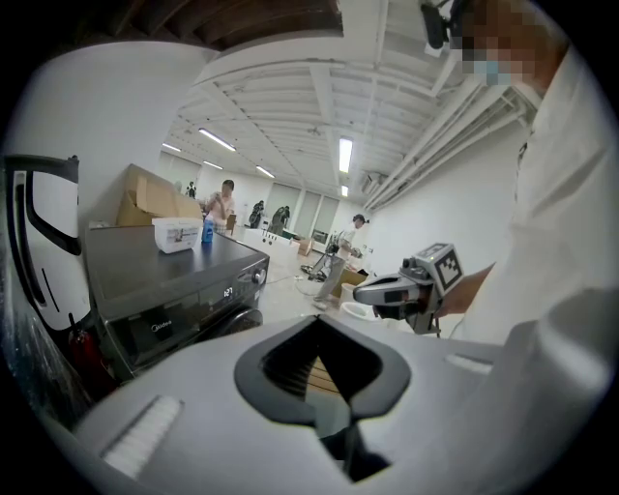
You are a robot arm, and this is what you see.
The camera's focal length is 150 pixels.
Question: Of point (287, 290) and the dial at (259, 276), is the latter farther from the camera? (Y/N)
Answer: N

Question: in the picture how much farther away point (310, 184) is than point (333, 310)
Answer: around 230 cm

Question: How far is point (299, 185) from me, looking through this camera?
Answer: around 480 cm

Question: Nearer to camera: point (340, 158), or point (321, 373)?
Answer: point (321, 373)

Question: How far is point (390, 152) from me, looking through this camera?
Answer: around 205 cm

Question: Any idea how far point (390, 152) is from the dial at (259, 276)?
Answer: around 273 cm

